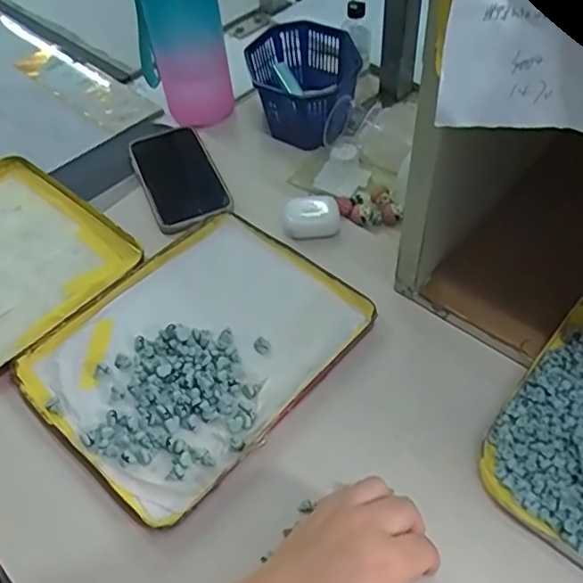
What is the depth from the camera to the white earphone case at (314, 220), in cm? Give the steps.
Opposite edges: (282, 217), (340, 217)
Physical size parallel to the image plane ≈ 5.6 cm
Size in the image = 340 − 282 = 58 px
Focal length ≈ 600 px
Distance = focal length × physical size ÷ size in the image = 600 × 5.6 ÷ 58 = 57.9 cm
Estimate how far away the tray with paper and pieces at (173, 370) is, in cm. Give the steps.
Opposite edges: (87, 463), (303, 256)
Physical size parallel to the image plane ≈ 24.5 cm
Size in the image = √((303 − 87)² + (463 − 256)²) = 299 px
Distance = focal length × physical size ÷ size in the image = 600 × 24.5 ÷ 299 = 49.2 cm
